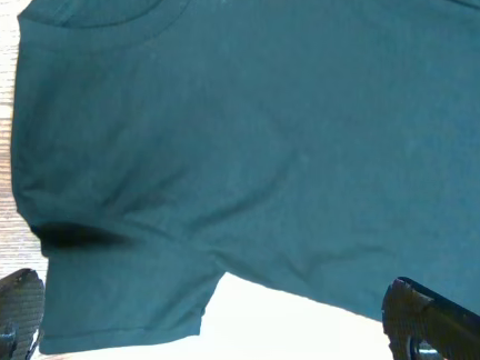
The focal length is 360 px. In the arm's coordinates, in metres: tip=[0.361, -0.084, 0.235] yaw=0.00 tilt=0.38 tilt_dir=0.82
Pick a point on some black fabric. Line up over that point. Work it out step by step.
Black fabric: at (295, 133)
Going straight down, the gripper lands at: (145, 152)
Offset right in the picture ≈ 0.145 m
Offset up in the picture ≈ 0.014 m
Picture right, in the arm's axes = (cos(yaw), sin(yaw)) = (cos(0.00), sin(0.00)) = (1.000, 0.000)
Picture up, in the arm's axes = (-sin(yaw), cos(yaw)) = (0.000, 1.000)
Move = offset right × picture right + offset up × picture up = 0.145 × (1.000, 0.000) + 0.014 × (0.000, 1.000) = (0.145, 0.014) m
Goal = tip + move = (0.361, -0.084) + (0.145, 0.014) = (0.506, -0.070) m
Distance to move = √(0.145² + 0.014²) = 0.146 m
Already lined up (within 0.02 m)? 0.146 ≥ 0.02, so no
